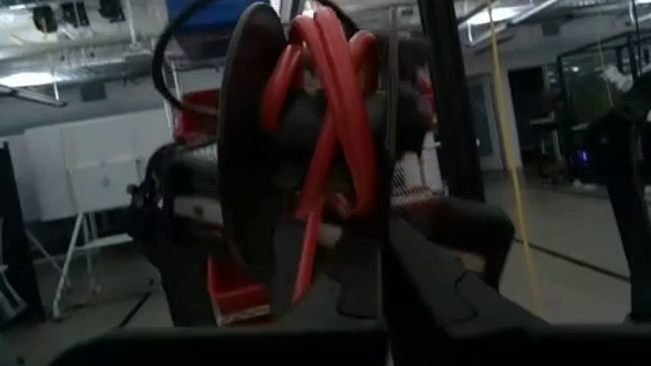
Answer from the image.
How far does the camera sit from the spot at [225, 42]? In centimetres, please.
188.8
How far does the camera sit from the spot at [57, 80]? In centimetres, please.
496.3
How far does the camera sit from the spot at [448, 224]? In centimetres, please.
22.7
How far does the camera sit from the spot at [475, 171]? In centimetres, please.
52.2
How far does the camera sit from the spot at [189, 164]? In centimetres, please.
23.6
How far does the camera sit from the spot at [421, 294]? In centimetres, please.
7.2
